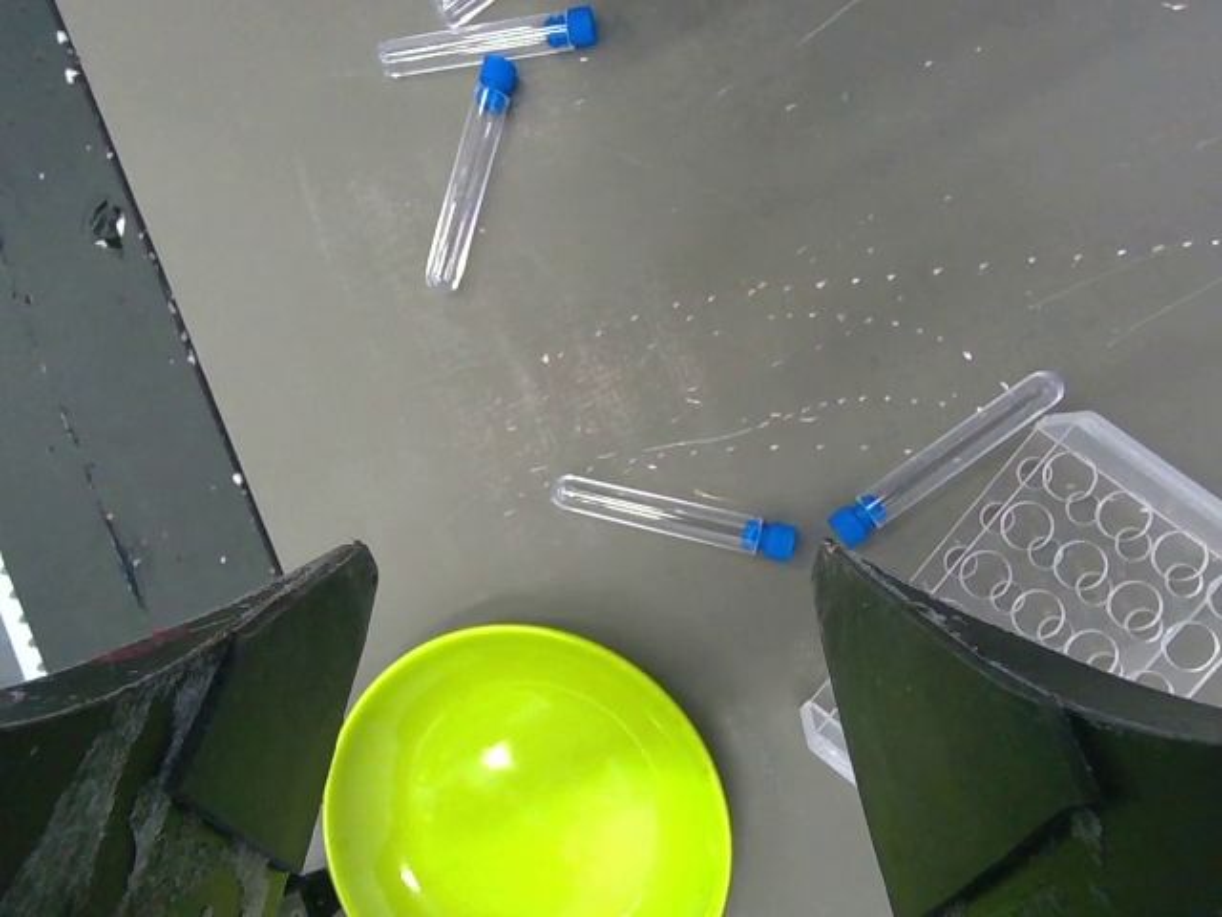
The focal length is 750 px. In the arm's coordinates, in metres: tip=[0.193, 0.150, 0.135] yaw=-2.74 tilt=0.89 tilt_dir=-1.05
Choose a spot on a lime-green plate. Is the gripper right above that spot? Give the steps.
Lime-green plate: at (520, 774)
Spot straight below the gripper: (647, 523)
Gap right in the image ≈ -0.048 m
Gap up in the image ≈ -0.095 m
Image right, in the arm's axes = (cos(yaw), sin(yaw)) = (cos(-2.74), sin(-2.74)) = (-0.920, -0.391)
Image up, in the arm's axes = (-sin(yaw), cos(yaw)) = (0.391, -0.920)
Move = gap right * image right + gap up * image up = -0.048 * (-0.920, -0.391) + (-0.095) * (0.391, -0.920) = (0.007, 0.106) m
New position = tip + move = (0.193, 0.150) + (0.007, 0.106) = (0.200, 0.256) m
Length of the move = sqrt(0.007^2 + 0.106^2) = 0.106 m
Lined up (within 0.02 m)? 0.106 >= 0.02, so no
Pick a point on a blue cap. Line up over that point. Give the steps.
Blue cap: at (774, 539)
Spot straight below the gripper: (647, 523)
Gap right in the image ≈ 0.044 m
Gap up in the image ≈ -0.004 m
Image right, in the arm's axes = (cos(yaw), sin(yaw)) = (cos(-2.74), sin(-2.74)) = (-0.920, -0.391)
Image up, in the arm's axes = (-sin(yaw), cos(yaw)) = (0.391, -0.920)
Move = gap right * image right + gap up * image up = 0.044 * (-0.920, -0.391) + (-0.004) * (0.391, -0.920) = (-0.042, -0.014) m
New position = tip + move = (0.193, 0.150) + (-0.042, -0.014) = (0.151, 0.136) m
Length of the move = sqrt((-0.042)^2 + (-0.014)^2) = 0.044 m
Already lined up (within 0.02 m)? 0.044 >= 0.02, so no
